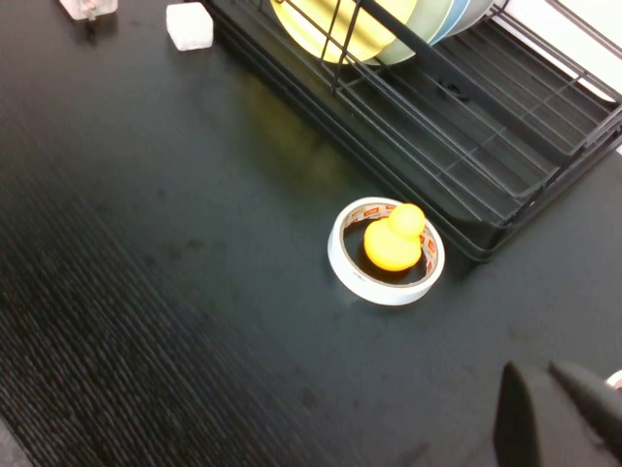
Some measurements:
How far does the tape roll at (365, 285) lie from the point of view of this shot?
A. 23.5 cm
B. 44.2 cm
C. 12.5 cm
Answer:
B
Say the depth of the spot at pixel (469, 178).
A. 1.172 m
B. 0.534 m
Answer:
B
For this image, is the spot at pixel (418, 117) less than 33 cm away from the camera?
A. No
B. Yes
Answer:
A
